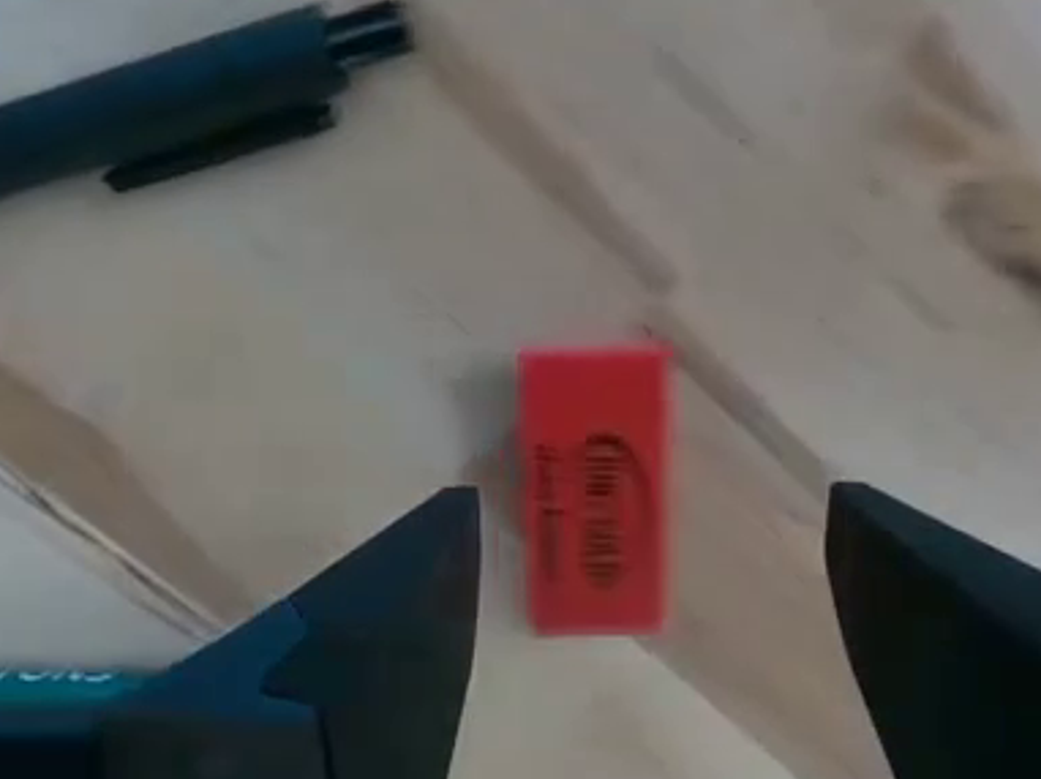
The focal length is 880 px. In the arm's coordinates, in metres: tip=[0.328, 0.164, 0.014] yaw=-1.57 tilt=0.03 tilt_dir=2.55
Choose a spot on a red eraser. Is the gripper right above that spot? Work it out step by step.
Red eraser: pixel (598, 488)
Going straight down, the gripper lands at: (659, 464)
Gap right in the image: about -0.008 m
Gap up in the image: about -0.004 m
Image right, in the arm's axes = (cos(yaw), sin(yaw)) = (cos(-1.57), sin(-1.57)) = (0.001, -1.000)
Image up, in the arm's axes = (-sin(yaw), cos(yaw)) = (1.000, 0.001)
Move = gap right * image right + gap up * image up = -0.008 * (0.001, -1.000) + (-0.004) * (1.000, 0.001) = (-0.004, 0.008) m
Goal = tip + move = (0.328, 0.164) + (-0.004, 0.008) = (0.324, 0.172) m
Distance to move = sqrt((-0.004)^2 + 0.008^2) = 0.009 m
Lined up (within 0.02 m)? 0.009 < 0.02, so yes
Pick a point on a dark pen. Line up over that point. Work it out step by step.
Dark pen: pixel (23, 137)
Going straight down, the gripper lands at: (659, 464)
Gap right in the image: about -0.079 m
Gap up in the image: about 0.043 m
Image right, in the arm's axes = (cos(yaw), sin(yaw)) = (cos(-1.57), sin(-1.57)) = (0.001, -1.000)
Image up, in the arm's axes = (-sin(yaw), cos(yaw)) = (1.000, 0.001)
Move = gap right * image right + gap up * image up = -0.079 * (0.001, -1.000) + 0.043 * (1.000, 0.001) = (0.043, 0.079) m
Goal = tip + move = (0.328, 0.164) + (0.043, 0.079) = (0.371, 0.243) m
Distance to move = sqrt(0.043^2 + 0.079^2) = 0.090 m
Lined up already (within 0.02 m)? 0.090 >= 0.02, so no
